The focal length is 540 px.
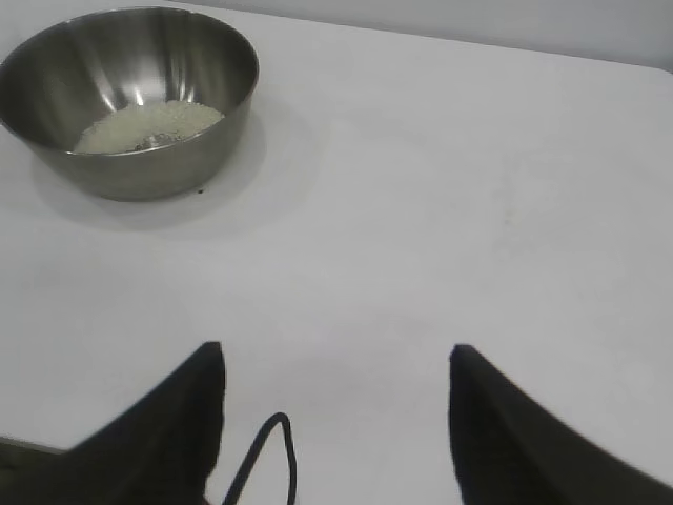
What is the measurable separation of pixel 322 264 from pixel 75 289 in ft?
0.60

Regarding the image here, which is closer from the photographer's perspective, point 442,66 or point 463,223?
point 463,223

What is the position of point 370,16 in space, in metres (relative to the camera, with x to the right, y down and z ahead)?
(0.040, -0.289, 0.698)

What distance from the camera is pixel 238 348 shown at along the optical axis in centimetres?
37.0

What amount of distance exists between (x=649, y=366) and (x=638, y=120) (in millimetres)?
292

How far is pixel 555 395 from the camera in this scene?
13.97 inches

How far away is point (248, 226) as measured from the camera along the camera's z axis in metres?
0.44

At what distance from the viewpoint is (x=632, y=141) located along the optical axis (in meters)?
0.53

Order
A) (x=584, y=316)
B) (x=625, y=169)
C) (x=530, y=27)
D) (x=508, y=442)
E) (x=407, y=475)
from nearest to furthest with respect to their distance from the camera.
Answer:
(x=508, y=442) < (x=407, y=475) < (x=584, y=316) < (x=625, y=169) < (x=530, y=27)

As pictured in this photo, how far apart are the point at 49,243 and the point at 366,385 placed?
10.62 inches

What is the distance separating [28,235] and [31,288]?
0.180ft

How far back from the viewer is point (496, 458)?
9.2 cm

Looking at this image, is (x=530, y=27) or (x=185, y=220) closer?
(x=185, y=220)

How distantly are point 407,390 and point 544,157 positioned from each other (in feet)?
0.92

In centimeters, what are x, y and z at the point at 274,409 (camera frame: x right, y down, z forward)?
(-4.1, 10.7, 34.2)

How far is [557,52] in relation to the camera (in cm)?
66.3

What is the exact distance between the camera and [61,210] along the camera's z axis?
44.7 centimetres

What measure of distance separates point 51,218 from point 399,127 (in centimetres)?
32.1

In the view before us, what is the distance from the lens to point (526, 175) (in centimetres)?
49.3

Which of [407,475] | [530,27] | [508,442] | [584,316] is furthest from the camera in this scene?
[530,27]

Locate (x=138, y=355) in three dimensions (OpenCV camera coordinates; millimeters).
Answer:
(-135, 77, 365)

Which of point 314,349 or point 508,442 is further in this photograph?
point 314,349

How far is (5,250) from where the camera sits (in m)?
0.42
